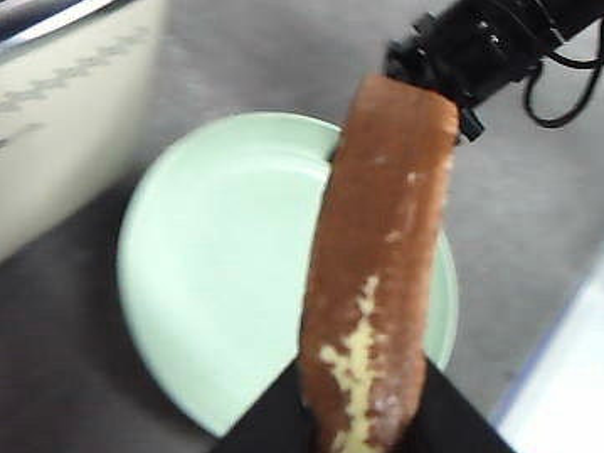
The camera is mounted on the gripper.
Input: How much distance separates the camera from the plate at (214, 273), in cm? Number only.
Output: 47.6
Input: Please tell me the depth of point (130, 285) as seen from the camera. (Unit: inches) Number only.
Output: 16.7
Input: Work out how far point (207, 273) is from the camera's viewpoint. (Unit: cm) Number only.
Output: 47.4
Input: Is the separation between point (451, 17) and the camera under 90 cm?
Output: yes
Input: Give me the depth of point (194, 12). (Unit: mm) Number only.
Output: 676
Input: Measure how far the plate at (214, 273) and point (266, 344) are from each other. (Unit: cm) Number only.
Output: 5.4
